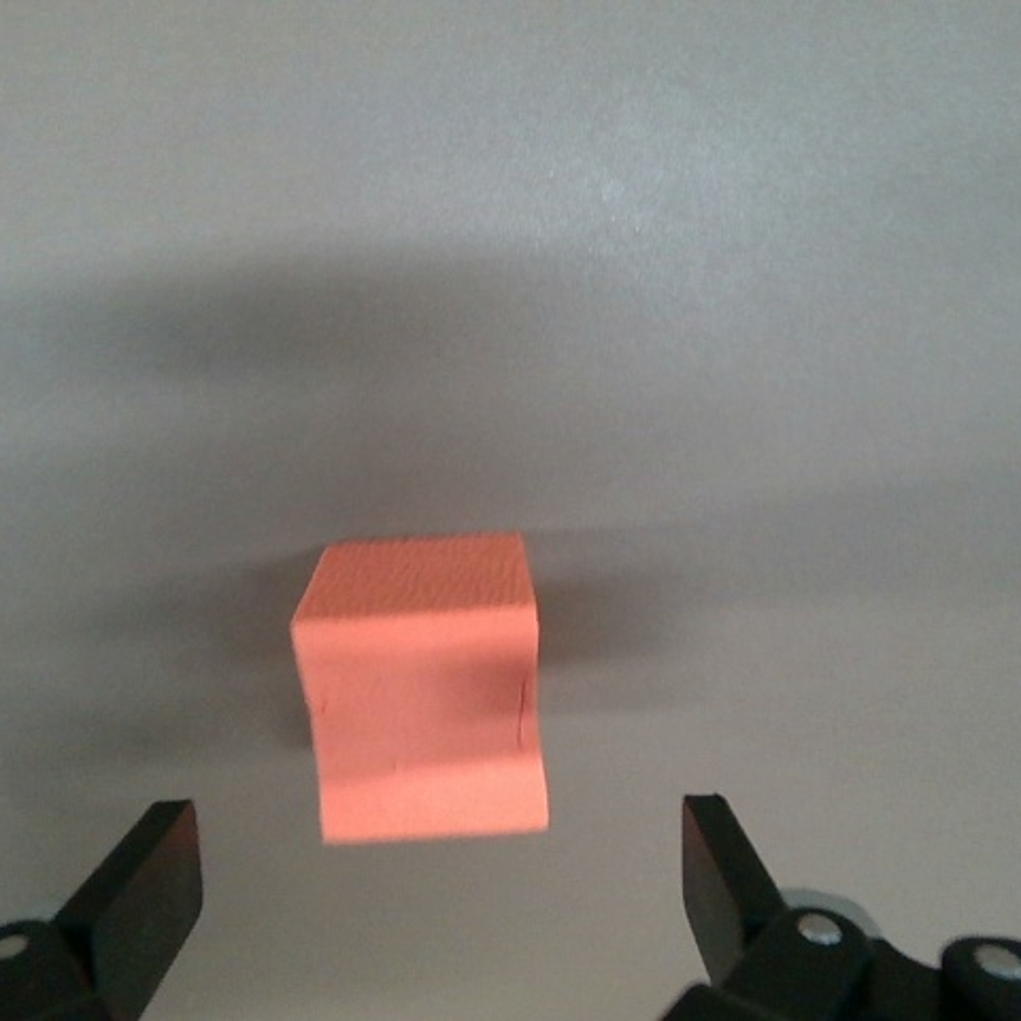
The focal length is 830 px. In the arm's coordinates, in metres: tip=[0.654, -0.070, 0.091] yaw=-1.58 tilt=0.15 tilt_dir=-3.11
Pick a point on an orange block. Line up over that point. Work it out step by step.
Orange block: pixel (424, 688)
Going straight down, the gripper lands at: (451, 701)
Gap right in the image ≈ -0.007 m
Gap up in the image ≈ 0.004 m
Image right, in the arm's axes = (cos(yaw), sin(yaw)) = (cos(-1.58), sin(-1.58)) = (-0.009, -1.000)
Image up, in the arm's axes = (-sin(yaw), cos(yaw)) = (1.000, -0.009)
Move = gap right × image right + gap up × image up = -0.007 × (-0.009, -1.000) + 0.004 × (1.000, -0.009) = (0.004, 0.007) m
Target = tip + move = (0.654, -0.070) + (0.004, 0.007) = (0.658, -0.063) m
Distance to move = √(0.004² + 0.007²) = 0.008 m
Lined up before moving (within 0.02 m)? 0.008 < 0.02, so yes
